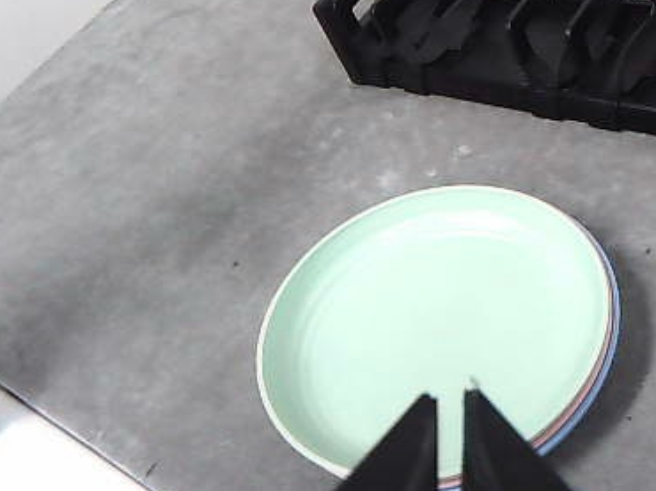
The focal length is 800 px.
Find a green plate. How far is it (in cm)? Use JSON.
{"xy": [445, 291], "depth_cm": 49.0}
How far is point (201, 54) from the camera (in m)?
0.81
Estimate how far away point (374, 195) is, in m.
0.58
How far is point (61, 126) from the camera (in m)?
0.81
